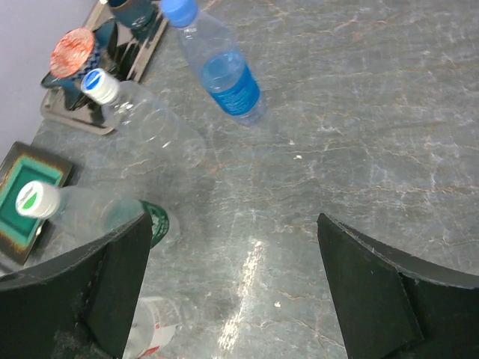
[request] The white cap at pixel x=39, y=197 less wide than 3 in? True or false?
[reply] true
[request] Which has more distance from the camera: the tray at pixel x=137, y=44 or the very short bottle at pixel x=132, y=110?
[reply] the tray
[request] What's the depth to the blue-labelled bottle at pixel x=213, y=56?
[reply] Looks like 32.9 cm.
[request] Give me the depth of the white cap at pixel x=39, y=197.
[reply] It's 25.7 cm away.
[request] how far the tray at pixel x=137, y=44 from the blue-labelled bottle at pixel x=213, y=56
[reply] Estimated: 38.3 cm.
